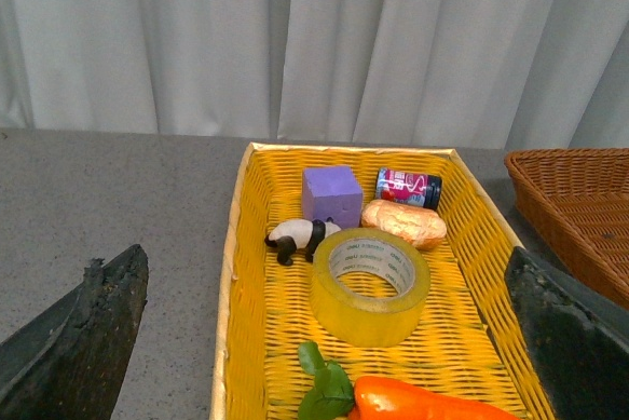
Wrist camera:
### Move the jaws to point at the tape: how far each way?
Right by 6.2 centimetres, then down by 22.3 centimetres.

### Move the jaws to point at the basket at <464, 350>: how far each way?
Right by 15.7 centimetres, then down by 26.4 centimetres.

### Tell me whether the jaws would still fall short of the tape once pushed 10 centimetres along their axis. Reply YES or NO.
YES.

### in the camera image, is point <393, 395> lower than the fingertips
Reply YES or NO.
YES.

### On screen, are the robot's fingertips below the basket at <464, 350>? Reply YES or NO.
NO.

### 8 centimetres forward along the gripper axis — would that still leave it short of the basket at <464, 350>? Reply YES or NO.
YES.

